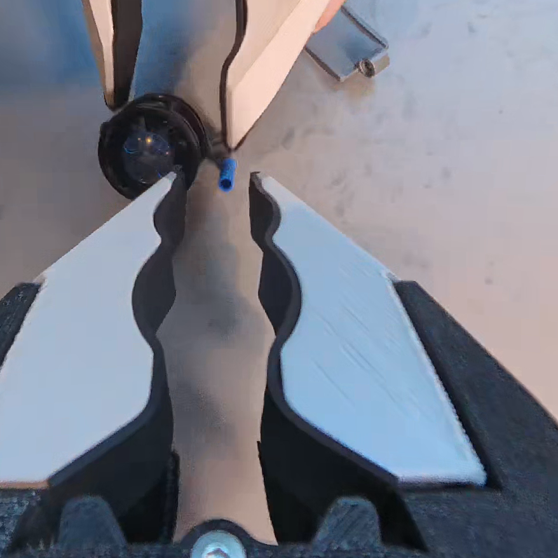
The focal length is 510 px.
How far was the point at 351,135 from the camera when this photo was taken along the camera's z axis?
0.610 ft

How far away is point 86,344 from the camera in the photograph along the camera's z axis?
8.0 centimetres

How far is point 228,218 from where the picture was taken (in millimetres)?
177

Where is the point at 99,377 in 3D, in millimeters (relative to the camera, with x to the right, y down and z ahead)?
(-27, 14, 75)

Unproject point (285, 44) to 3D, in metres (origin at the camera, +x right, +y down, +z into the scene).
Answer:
(0.001, -0.062, 0.129)

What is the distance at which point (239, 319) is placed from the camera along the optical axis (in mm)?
172

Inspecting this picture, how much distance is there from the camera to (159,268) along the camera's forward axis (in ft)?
0.33

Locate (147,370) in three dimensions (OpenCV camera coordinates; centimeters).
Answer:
(-2.1, 1.3, 7.7)

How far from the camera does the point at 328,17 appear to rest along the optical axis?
0.16 m

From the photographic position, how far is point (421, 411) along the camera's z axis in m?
0.08

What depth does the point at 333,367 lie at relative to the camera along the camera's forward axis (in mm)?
81

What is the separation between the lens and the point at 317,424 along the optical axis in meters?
0.07
